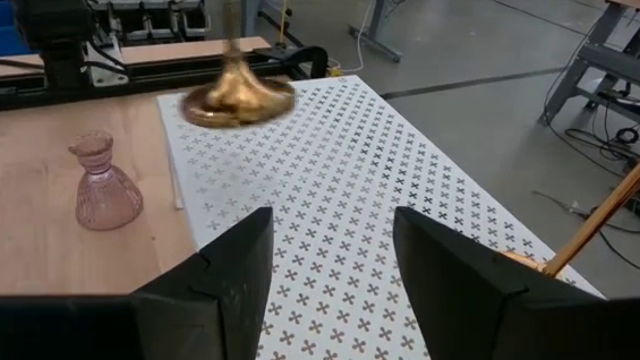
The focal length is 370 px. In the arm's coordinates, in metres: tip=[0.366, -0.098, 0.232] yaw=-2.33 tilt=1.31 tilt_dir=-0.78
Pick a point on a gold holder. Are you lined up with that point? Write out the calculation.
Gold holder: pixel (630, 185)
Spot straight below the gripper: below the image
Offset right in the image ≈ 0.125 m
Offset up in the image ≈ 0.034 m
Image right, in the arm's axes = (cos(yaw), sin(yaw)) = (cos(-2.33), sin(-2.33)) = (-0.688, -0.725)
Image up, in the arm's axes = (-sin(yaw), cos(yaw)) = (0.725, -0.688)
Move = offset right × image right + offset up × image up = 0.125 × (-0.688, -0.725) + 0.034 × (0.725, -0.688) = (-0.061, -0.114) m
Target = tip + move = (0.366, -0.098) + (-0.061, -0.114) = (0.305, -0.212) m
Length of the move = √((-0.061)² + (-0.114)²) = 0.129 m
Lined up (within 0.02 m)? 0.129 ≥ 0.02, so no
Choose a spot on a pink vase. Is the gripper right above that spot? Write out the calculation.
Pink vase: pixel (109, 203)
Spot straight below the gripper: below the image
Offset right in the image ≈ -0.189 m
Offset up in the image ≈ 0.198 m
Image right, in the arm's axes = (cos(yaw), sin(yaw)) = (cos(-2.33), sin(-2.33)) = (-0.688, -0.725)
Image up, in the arm's axes = (-sin(yaw), cos(yaw)) = (0.725, -0.688)
Move = offset right × image right + offset up × image up = -0.189 × (-0.688, -0.725) + 0.198 × (0.725, -0.688) = (0.274, 0.001) m
Target = tip + move = (0.366, -0.098) + (0.274, 0.001) = (0.640, -0.097) m
Length of the move = √(0.274² + 0.001²) = 0.274 m
Lined up (within 0.02 m)? 0.274 ≥ 0.02, so no
